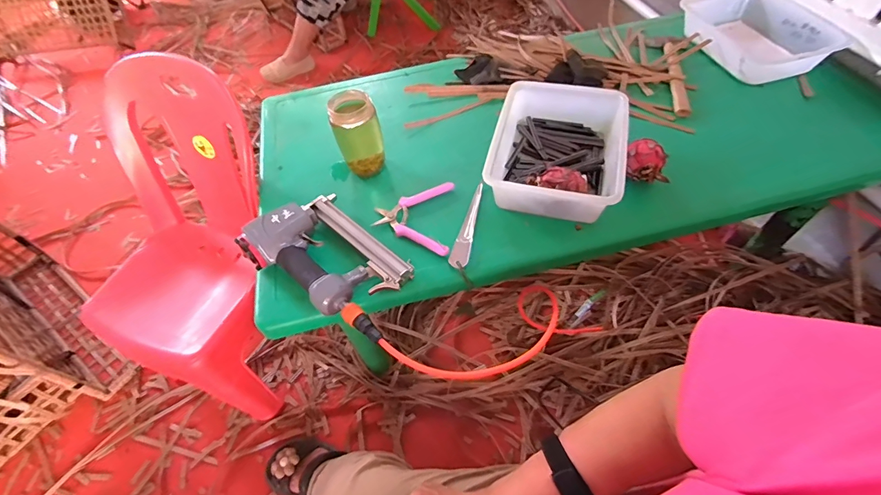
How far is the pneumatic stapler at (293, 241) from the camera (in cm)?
59.9
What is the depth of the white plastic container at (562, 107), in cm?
71.3
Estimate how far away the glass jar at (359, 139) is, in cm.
69.6
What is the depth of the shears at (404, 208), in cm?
67.9
